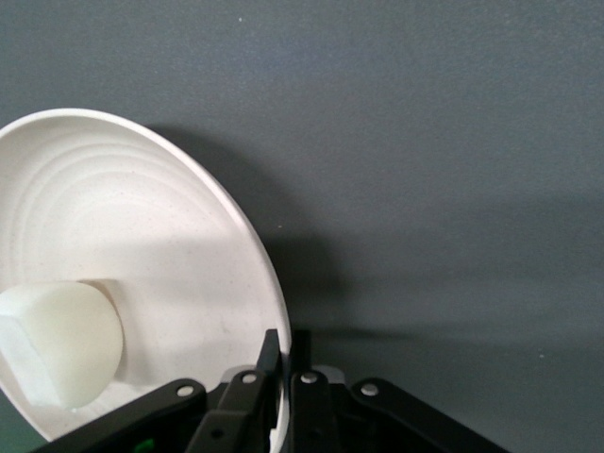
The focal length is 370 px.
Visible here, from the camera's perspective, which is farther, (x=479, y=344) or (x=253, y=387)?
(x=479, y=344)

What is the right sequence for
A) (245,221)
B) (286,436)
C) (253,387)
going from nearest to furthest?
(253,387) < (245,221) < (286,436)

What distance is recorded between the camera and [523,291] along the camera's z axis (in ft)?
0.491

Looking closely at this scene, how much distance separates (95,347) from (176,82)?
0.428ft

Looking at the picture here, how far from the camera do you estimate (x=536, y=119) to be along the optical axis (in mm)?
133

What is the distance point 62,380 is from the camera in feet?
0.517

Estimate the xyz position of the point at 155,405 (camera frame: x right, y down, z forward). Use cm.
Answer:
(-4.4, 5.2, 10.6)

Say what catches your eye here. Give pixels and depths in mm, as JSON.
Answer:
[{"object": "bun", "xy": [61, 342], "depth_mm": 161}]

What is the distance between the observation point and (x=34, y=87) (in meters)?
0.181

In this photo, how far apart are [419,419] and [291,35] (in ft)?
0.468

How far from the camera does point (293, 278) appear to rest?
17.2 cm

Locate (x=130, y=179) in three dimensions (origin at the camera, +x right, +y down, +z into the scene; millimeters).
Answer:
(-77, -21, 161)

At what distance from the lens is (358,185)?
6.10 inches

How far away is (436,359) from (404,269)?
0.150ft

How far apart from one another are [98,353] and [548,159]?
0.213 meters

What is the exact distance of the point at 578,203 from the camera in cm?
13.7

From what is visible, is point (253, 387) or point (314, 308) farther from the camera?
point (314, 308)

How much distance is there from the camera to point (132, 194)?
16.5 cm
